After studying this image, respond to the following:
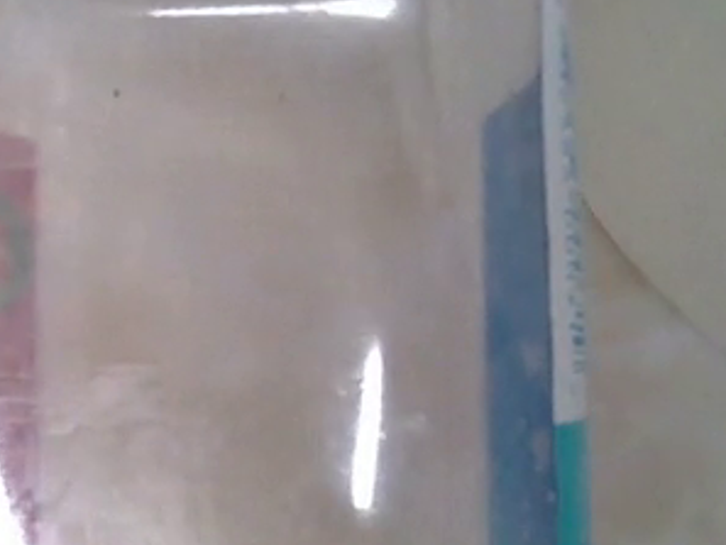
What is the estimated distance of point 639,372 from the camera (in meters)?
0.226

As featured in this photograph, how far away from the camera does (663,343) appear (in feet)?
0.752

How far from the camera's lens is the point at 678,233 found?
0.680ft

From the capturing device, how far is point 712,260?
20.5 cm

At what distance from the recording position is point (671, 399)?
22.5cm

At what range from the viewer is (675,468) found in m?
0.221

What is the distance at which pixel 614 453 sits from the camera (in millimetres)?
220
